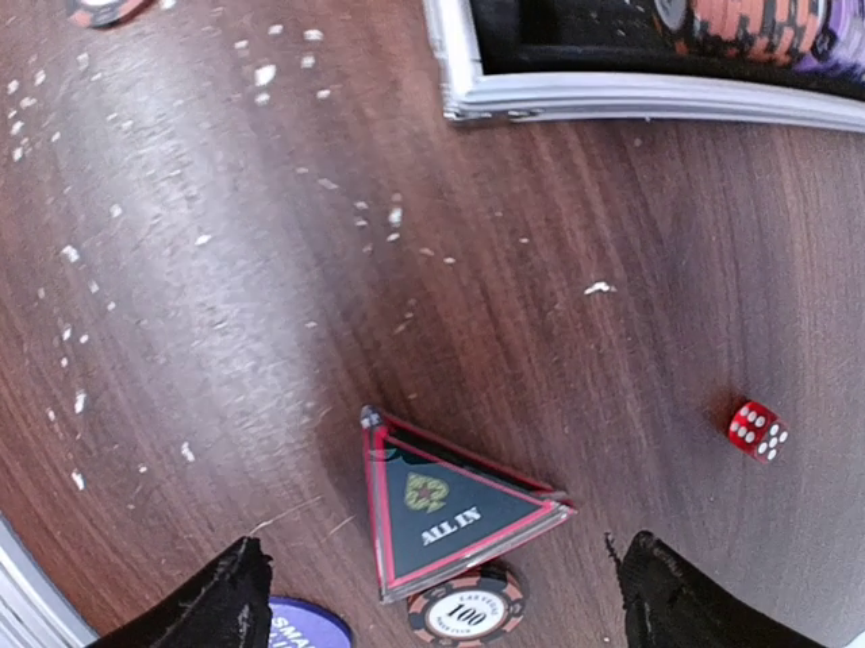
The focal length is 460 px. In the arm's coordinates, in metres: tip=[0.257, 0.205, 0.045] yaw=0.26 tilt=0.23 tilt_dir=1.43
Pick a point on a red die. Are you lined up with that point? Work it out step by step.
Red die: pixel (758, 432)
Where the gripper would land: (436, 498)
Offset right in the image ~ 0.103 m
Offset up in the image ~ 0.012 m
Image right, in the arm's axes = (cos(yaw), sin(yaw)) = (cos(0.26), sin(0.26)) = (0.966, 0.257)
Image up, in the arm's axes = (-sin(yaw), cos(yaw)) = (-0.257, 0.966)
Move = offset right * image right + offset up * image up = 0.103 * (0.966, 0.257) + 0.012 * (-0.257, 0.966) = (0.096, 0.038) m
Goal = tip + move = (0.257, 0.205) + (0.096, 0.038) = (0.353, 0.243) m
Length of the move = sqrt(0.096**2 + 0.038**2) = 0.103 m
Lined up (within 0.02 m)? 0.103 >= 0.02, so no
